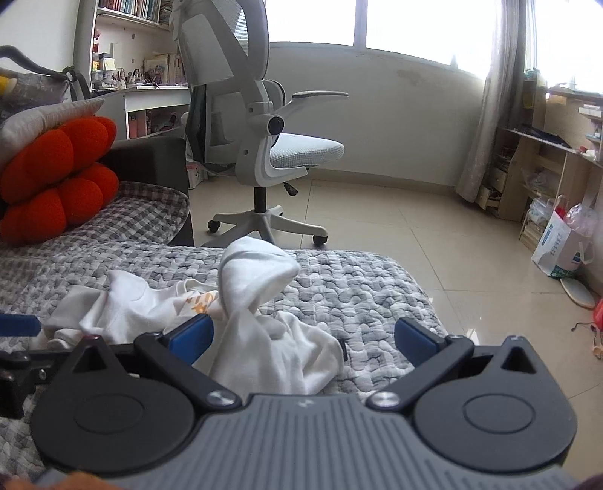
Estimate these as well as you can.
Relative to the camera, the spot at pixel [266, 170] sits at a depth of 79 cm.
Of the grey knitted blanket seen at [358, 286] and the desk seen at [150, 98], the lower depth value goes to the grey knitted blanket.
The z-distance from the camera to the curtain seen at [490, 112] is 160 cm.
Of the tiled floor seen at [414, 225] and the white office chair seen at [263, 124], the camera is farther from the tiled floor.
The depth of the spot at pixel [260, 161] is 76 cm.
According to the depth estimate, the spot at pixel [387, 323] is 30 cm from the camera.
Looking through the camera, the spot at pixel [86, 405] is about 4 cm away.
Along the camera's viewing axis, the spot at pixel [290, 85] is 190 cm out.
